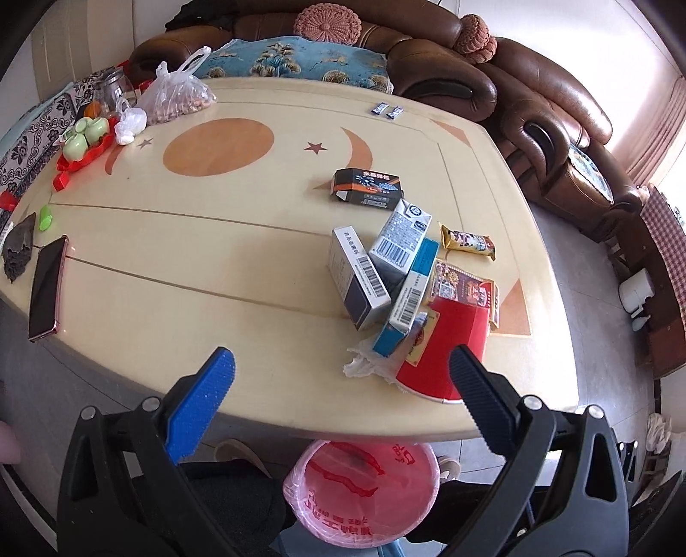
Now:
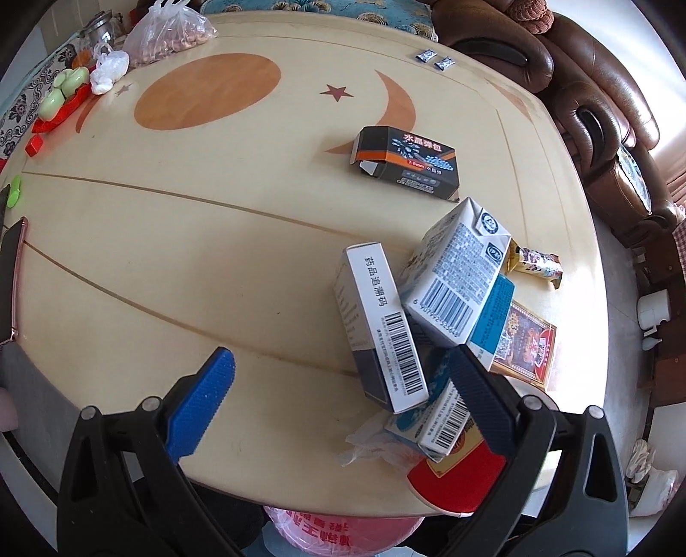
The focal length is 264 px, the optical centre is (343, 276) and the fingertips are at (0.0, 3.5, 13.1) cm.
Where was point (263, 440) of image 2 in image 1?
[289, 369]
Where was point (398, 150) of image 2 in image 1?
[360, 182]
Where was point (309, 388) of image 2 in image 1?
[318, 328]
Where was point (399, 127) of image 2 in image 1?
[360, 167]
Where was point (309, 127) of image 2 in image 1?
[300, 173]
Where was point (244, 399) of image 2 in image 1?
[273, 341]
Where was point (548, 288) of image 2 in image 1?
[486, 260]
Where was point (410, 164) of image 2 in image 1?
[368, 190]
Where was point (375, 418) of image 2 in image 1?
[365, 341]
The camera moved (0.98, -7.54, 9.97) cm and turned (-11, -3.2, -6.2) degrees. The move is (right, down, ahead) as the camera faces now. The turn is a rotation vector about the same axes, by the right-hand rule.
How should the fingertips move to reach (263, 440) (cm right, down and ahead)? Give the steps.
Match in image 1: (289, 369)
Lens distortion: too large to triangulate
Depth ≈ 14.6 cm
Right of the camera ≈ -5.4 cm
Down from the camera ≈ 11.0 cm
From the fingertips = (right, down, depth) − fingertips = (-5.4, 11.0, 14.6) − (0.0, 3.5, 13.1) = (-5.4, 7.5, 1.5) cm
Between the fingers? no
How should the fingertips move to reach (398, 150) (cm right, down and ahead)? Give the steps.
Match in image 1: (360, 182)
Lens distortion: too large to triangulate
Depth ≈ 20.1 cm
Right of the camera ≈ 4.6 cm
Down from the camera ≈ -10.6 cm
From the fingertips = (right, down, depth) − fingertips = (4.6, -10.6, 20.1) − (0.0, 3.5, 13.1) = (4.6, -14.1, 7.0) cm
Between the fingers? no
